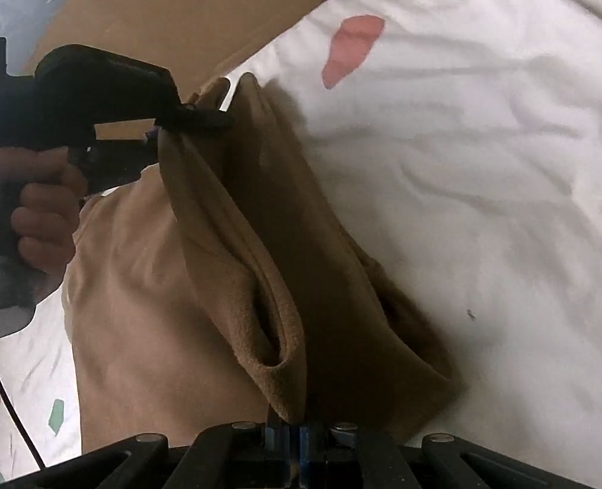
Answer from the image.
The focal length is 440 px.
Input: farther from camera: pixel (521, 306) or pixel (483, 134)? Answer in JSON.
Output: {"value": "pixel (483, 134)"}
Input: farther from camera: pixel (567, 430) or pixel (300, 224)? Answer in JSON.
Output: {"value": "pixel (300, 224)"}
Input: farther from camera: pixel (591, 312) or pixel (333, 96)? Answer in JSON.
Output: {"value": "pixel (333, 96)"}
Input: What is the distance between the camera and pixel (250, 33) in millimeters? Answer in JSON.
Output: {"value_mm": 435}
Input: Pixel (300, 224) and pixel (591, 312): distance in millimeters? Answer in JSON.
Output: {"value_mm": 142}
